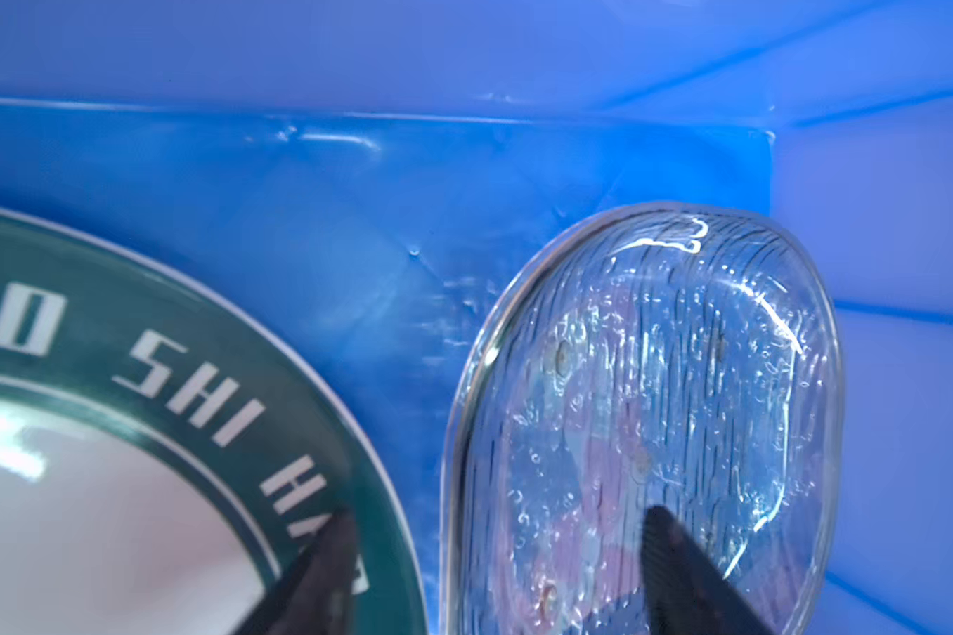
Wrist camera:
(1) Relative to the gripper, how far over to the left or right is the round lettered plate seen at (97, 456)? Round it. Say it as you would aloud.
Solution: Seven centimetres left
